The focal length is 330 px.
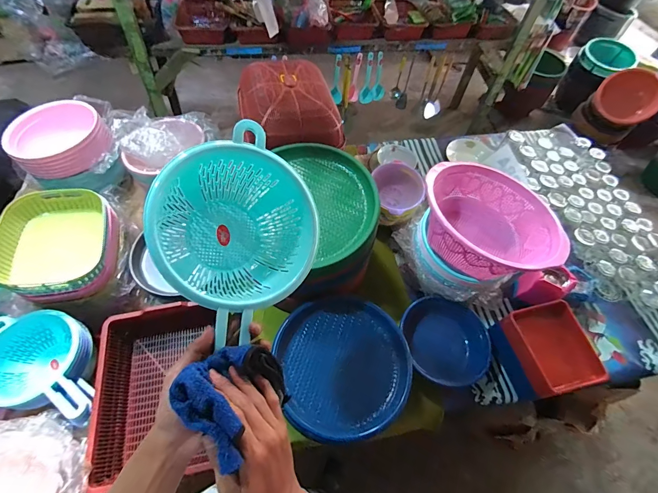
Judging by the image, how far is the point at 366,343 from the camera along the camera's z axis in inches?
36.22

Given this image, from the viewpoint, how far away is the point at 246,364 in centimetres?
39.2

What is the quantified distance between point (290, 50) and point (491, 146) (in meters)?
1.15

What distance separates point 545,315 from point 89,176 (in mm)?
1517

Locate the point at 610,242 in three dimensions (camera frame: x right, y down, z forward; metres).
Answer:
(1.061, -0.015, 1.261)

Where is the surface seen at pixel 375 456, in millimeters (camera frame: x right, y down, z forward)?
(186, 835, 1330)

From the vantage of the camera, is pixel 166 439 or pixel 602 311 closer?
pixel 166 439

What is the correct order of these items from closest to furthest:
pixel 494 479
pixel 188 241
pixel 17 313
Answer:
pixel 188 241
pixel 17 313
pixel 494 479

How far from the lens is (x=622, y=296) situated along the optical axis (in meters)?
1.17

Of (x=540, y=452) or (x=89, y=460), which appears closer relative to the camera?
(x=89, y=460)

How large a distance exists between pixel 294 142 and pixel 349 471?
4.080 ft

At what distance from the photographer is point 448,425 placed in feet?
4.55

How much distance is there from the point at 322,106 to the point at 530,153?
3.140ft

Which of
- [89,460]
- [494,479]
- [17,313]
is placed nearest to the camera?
[89,460]

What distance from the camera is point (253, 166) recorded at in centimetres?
50.0

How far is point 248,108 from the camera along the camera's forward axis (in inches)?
41.49

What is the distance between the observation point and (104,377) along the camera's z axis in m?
0.80

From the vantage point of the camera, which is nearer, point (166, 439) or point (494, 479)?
point (166, 439)

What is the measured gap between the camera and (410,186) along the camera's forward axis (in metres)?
1.16

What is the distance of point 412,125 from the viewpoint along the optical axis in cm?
255.5

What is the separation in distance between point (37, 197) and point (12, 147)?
326 millimetres

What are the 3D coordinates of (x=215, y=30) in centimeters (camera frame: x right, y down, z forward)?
(-60.0, -114.2, 177.2)

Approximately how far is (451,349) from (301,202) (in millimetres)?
782
